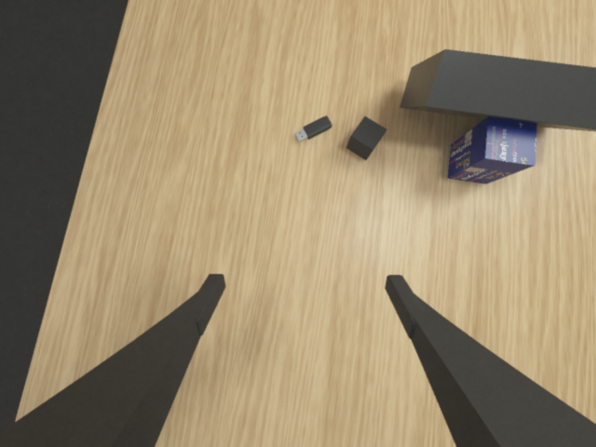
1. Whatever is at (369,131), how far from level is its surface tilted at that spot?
0°
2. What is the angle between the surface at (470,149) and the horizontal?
90°
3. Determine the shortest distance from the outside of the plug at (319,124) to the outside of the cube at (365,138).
2.9 centimetres
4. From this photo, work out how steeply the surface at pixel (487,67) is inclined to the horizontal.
34°
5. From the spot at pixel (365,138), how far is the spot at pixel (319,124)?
6.1 centimetres
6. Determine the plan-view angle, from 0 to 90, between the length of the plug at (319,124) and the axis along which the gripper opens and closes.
27°
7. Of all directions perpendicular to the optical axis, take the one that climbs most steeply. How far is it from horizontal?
8°
